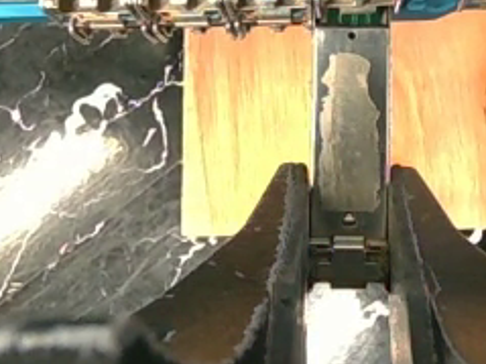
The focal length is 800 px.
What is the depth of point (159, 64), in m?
0.45
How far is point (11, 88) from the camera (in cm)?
45.1
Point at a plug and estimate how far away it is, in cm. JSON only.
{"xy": [352, 123], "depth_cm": 13.5}
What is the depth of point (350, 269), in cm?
13.0
